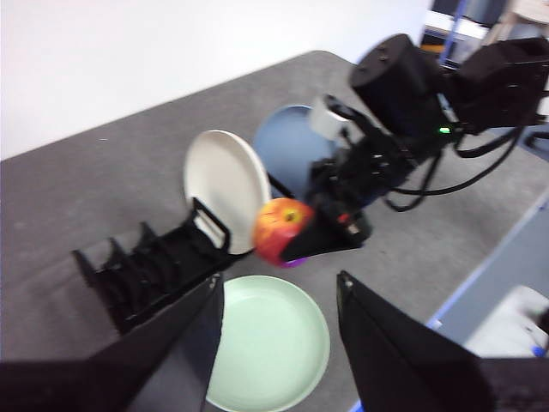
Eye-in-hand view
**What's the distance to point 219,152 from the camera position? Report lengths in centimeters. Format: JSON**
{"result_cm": 62.4}

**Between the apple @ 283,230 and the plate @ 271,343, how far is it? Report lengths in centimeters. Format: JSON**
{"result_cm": 22.2}

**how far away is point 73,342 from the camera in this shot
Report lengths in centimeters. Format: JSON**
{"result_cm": 53.9}

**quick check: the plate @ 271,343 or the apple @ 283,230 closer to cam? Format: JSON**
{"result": "apple"}

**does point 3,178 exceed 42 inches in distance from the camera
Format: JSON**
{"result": false}

